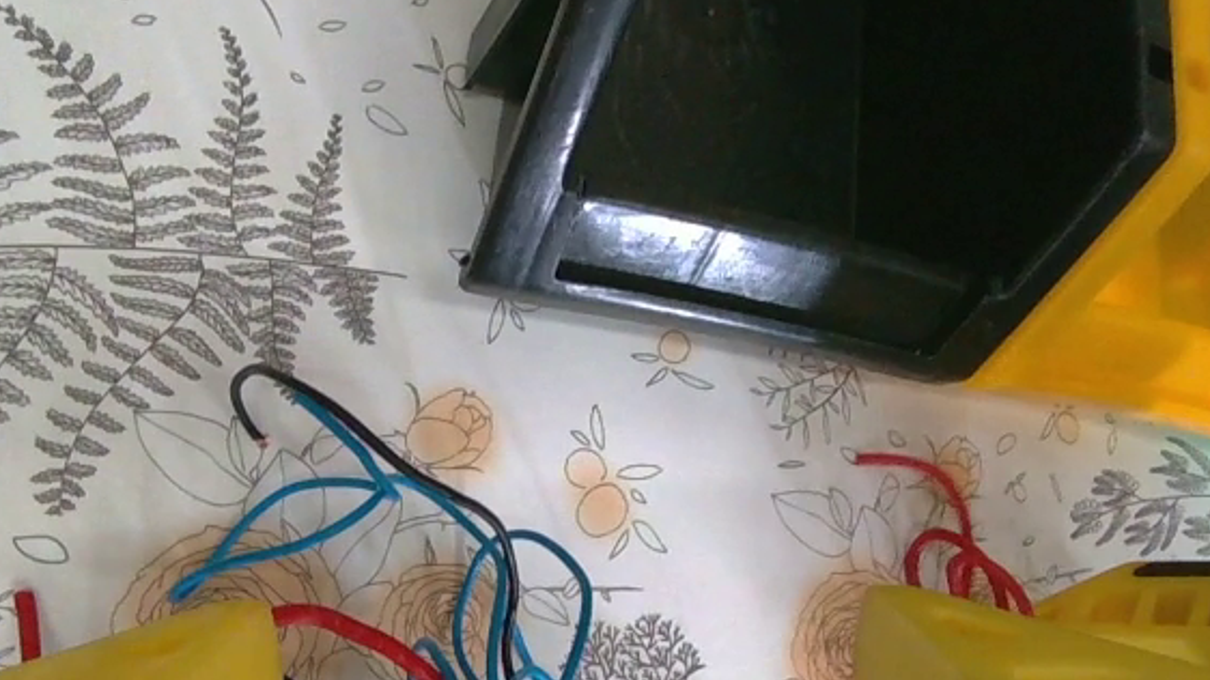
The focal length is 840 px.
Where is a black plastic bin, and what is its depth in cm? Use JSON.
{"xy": [829, 67], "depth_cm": 22.7}
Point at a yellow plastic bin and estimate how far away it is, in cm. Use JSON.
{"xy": [1131, 332], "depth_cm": 19.0}
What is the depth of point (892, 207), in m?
0.21
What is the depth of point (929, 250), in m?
0.20
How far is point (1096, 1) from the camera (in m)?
0.17
